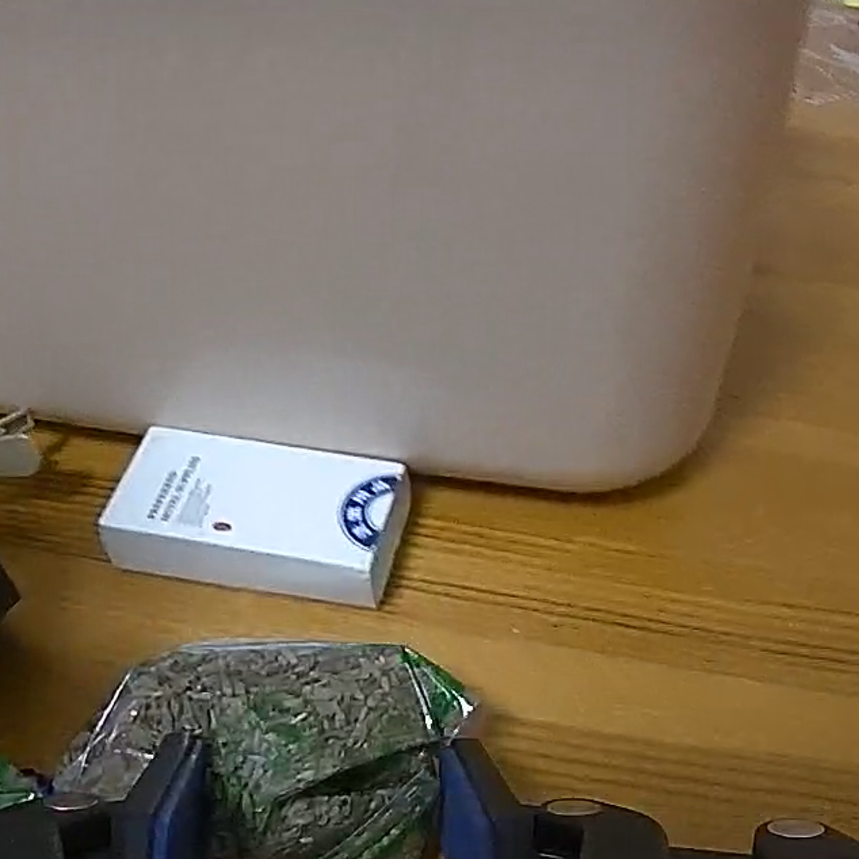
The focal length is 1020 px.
The 3D distance between the small white box at pixel (231,512) and the big beige plastic basket at pixel (388,140) comes to 3.3 inches.
The camera is separated from the small white box at pixel (231,512) by 8.2 inches.
The span of the small white box at pixel (231,512) along its longest direction is 2.4 inches.
